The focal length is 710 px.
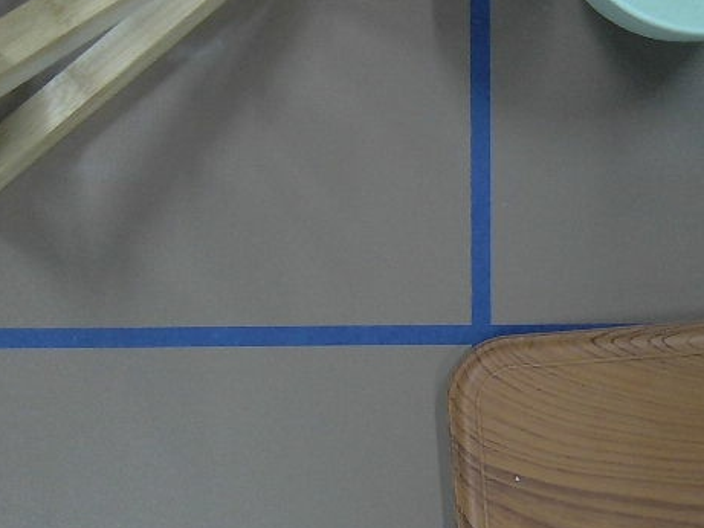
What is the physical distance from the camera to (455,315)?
36.3 cm

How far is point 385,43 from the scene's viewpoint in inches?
14.55

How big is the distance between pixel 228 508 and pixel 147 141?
19.3 centimetres

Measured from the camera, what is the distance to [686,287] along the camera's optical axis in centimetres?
35.8

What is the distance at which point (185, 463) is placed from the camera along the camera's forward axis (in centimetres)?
36.6

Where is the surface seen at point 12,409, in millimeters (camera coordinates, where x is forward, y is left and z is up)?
(370, 174, -75)

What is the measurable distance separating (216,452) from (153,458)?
3.2cm

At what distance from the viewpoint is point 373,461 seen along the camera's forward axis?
36.1 centimetres

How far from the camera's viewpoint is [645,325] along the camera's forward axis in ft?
1.166

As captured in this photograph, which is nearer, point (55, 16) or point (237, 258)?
point (55, 16)

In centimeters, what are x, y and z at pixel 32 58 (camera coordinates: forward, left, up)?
(29.5, 12.8, 8.2)

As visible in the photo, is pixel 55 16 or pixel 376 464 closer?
pixel 55 16

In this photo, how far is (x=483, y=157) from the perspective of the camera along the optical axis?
36.5 centimetres

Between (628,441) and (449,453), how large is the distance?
0.090m

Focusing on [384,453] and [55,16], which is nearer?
[55,16]

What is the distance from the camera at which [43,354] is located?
37.1 cm

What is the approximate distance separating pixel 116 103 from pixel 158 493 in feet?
0.661

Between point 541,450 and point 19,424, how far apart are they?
26.7cm

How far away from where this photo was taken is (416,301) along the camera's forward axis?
14.32 inches

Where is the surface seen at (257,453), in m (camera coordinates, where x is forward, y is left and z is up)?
(0.364, 0.049, -0.098)

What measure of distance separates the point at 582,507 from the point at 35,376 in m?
0.286
